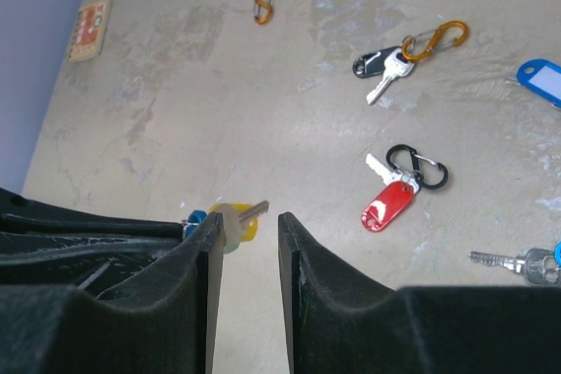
Suppose the black carabiner at (x=416, y=157) gets flicked horizontally so it crosses the whole picture before leaving. Does it go right or left?
=> left
In a NumPy image array indexed as img[row, col] with row 0 at the top, is the row index of the black carabiner at (x=416, y=157) smaller than that of the orange carabiner at (x=434, y=45)?
=> no
Looking through the wrist camera, on which side of the gripper would you find the black carabiner at (x=416, y=157): right or left?
=> right
Using the usual image convention with the origin at the top-left corner, which has a greater row index: the black carabiner at (x=416, y=157) or the orange carabiner at (x=434, y=45)?
=> the black carabiner
